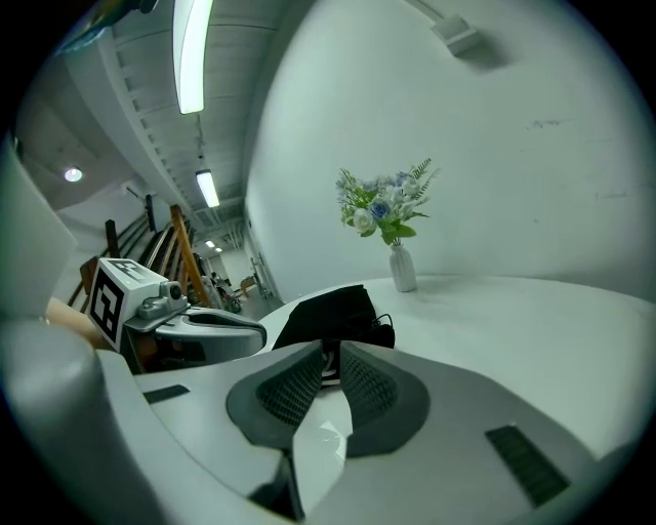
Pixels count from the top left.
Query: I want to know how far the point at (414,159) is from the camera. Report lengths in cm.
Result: 35.7 centimeters
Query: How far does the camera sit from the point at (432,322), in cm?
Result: 25.2 centimeters
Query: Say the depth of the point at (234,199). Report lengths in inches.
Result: 118.2 inches
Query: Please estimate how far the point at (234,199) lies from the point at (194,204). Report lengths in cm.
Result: 87.7 centimeters
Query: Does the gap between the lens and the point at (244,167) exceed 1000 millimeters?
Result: yes
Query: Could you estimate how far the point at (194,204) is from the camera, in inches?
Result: 99.3 inches
